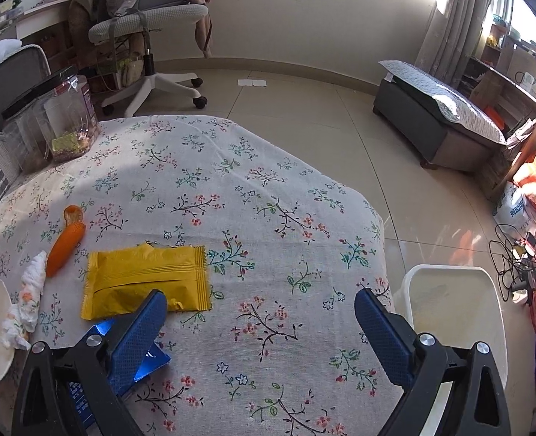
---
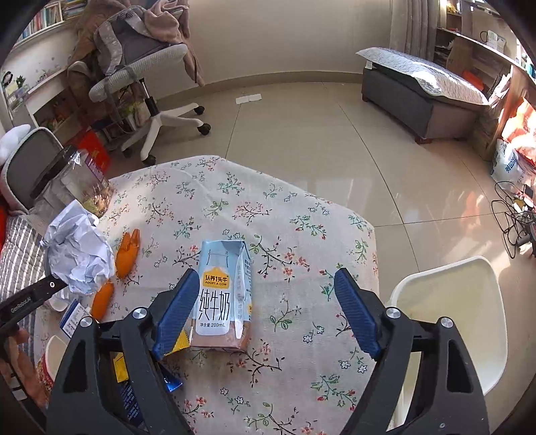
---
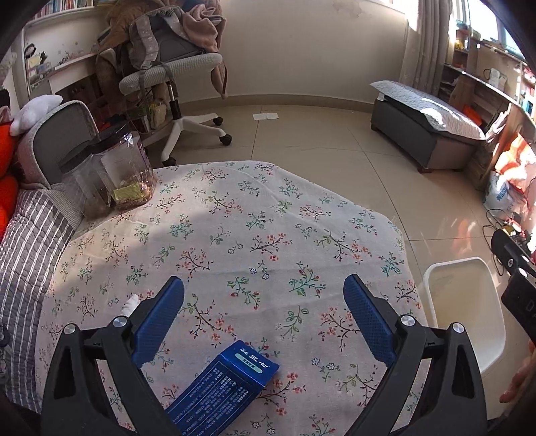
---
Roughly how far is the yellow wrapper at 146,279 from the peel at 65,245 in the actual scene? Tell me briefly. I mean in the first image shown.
Straight line: 12.2cm.
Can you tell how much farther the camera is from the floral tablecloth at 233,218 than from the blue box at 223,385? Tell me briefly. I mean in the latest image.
Roughly 18.7cm farther from the camera.
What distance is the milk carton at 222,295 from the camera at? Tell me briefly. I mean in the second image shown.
Maybe 18.5cm.
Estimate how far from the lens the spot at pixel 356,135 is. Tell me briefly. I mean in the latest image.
Approximately 109.6cm.
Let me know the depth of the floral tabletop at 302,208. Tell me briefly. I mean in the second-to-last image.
Somewhere near 28.6cm.
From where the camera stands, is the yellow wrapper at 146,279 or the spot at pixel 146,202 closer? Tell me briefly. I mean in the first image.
The yellow wrapper at 146,279, by the look of it.
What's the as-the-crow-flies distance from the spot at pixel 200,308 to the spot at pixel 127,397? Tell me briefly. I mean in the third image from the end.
About 10.8cm apart.
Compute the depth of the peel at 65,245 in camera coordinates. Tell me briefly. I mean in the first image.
About 18.1cm.
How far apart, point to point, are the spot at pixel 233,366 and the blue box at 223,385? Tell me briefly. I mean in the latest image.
Estimated: 2.3cm.
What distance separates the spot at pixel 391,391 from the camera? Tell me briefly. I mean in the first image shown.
Somewhere near 13.4cm.
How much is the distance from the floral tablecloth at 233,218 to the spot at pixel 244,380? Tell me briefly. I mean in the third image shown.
approx 23.9cm
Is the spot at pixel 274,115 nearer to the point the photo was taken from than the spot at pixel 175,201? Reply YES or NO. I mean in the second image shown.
NO
